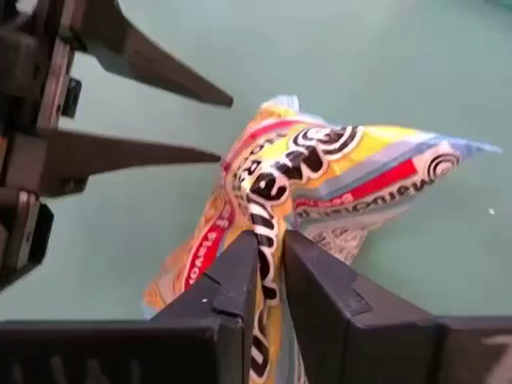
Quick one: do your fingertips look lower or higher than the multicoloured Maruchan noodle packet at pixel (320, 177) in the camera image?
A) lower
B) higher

A)

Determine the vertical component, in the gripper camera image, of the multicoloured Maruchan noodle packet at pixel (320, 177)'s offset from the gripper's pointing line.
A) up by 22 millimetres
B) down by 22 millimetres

A)

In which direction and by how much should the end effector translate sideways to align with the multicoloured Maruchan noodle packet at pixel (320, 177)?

right by 13 millimetres

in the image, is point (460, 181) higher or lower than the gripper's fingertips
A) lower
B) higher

B)

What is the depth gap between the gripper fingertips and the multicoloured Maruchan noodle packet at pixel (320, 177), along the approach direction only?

8 millimetres

